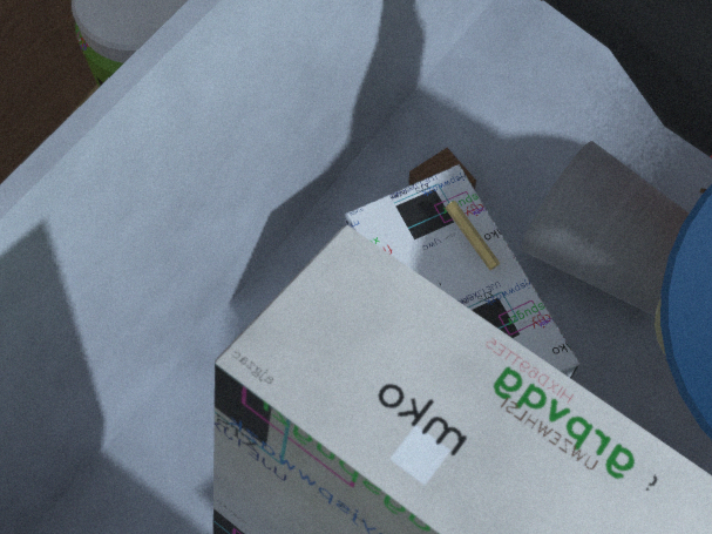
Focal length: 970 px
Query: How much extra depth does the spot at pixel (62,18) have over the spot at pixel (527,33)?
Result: approx. 82.9 cm
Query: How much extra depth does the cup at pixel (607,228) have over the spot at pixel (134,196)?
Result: approx. 10.1 cm
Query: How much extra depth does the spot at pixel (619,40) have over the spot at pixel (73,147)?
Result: approx. 7.5 cm
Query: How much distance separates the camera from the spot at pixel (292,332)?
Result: approx. 25.2 cm
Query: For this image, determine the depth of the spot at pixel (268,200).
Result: approx. 50.9 cm
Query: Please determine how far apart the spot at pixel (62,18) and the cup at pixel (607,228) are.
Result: approx. 116.5 cm
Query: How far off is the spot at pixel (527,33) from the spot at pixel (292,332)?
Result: approx. 42.3 cm
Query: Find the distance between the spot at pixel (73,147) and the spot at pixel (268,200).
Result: approx. 17.9 cm
